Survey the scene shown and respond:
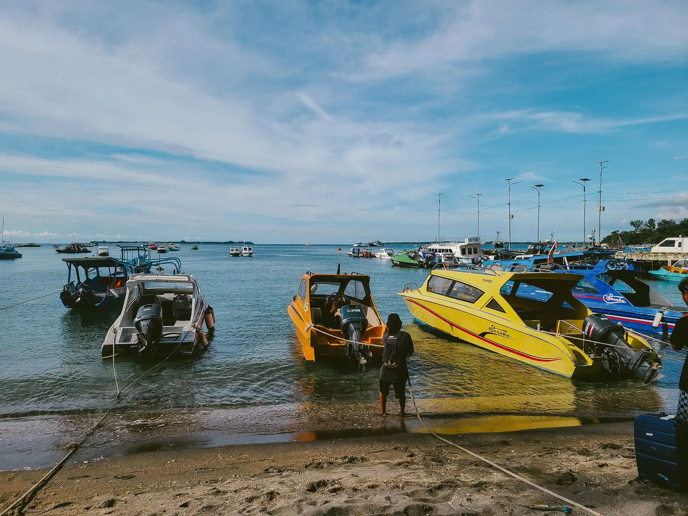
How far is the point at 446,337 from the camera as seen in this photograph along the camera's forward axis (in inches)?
552

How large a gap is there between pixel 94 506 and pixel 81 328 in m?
15.0

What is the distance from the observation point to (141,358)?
37.3ft

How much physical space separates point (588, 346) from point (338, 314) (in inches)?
257

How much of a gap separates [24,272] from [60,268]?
25.4 ft

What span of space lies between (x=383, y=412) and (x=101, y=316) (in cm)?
1748

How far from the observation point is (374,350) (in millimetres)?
9992

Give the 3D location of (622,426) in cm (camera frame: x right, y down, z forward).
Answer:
(458, 278, 668)

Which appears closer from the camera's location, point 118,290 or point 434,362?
point 434,362

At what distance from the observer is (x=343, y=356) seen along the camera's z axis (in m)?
10.4

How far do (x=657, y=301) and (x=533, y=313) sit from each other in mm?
6030

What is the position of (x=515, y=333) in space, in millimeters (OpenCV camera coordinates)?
(4427, 1961, 10500)

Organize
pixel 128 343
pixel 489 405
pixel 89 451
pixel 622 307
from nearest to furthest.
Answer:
pixel 89 451 → pixel 489 405 → pixel 128 343 → pixel 622 307

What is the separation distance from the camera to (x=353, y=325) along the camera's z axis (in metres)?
10.0

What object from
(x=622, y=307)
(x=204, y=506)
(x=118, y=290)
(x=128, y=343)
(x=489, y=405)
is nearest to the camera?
(x=204, y=506)

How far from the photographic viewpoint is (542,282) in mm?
11406

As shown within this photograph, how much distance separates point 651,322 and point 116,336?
1670 centimetres

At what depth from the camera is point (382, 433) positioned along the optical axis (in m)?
6.41

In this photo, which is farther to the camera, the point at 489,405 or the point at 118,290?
the point at 118,290

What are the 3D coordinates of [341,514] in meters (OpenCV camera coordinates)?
(-0.03, 2.47, 3.90)

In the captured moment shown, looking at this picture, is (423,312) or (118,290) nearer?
(423,312)

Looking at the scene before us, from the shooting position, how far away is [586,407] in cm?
783

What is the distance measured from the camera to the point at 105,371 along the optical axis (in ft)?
35.2
